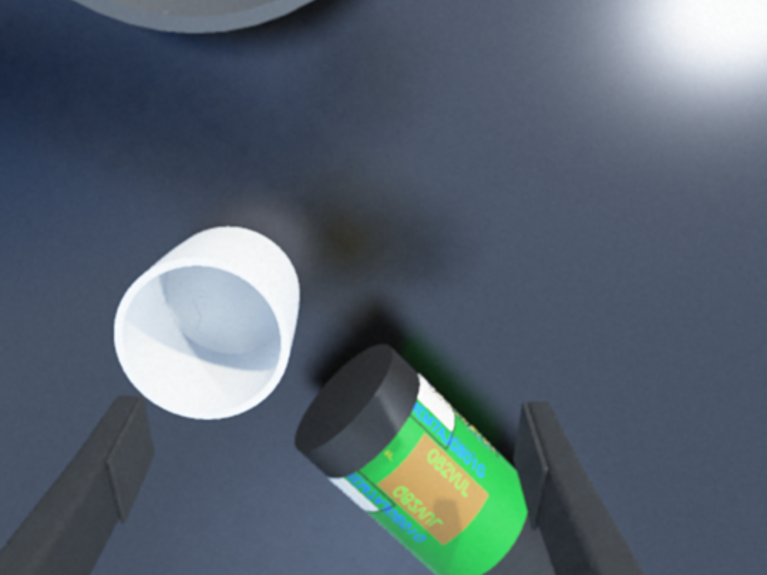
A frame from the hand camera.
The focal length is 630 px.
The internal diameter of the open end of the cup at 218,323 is 5.1 cm.
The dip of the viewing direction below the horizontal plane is 71 degrees.
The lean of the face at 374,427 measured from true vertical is 70 degrees.
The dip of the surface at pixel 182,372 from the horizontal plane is 89 degrees.
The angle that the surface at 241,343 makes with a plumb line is 90 degrees.
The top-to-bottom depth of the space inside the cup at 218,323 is 4.3 cm.
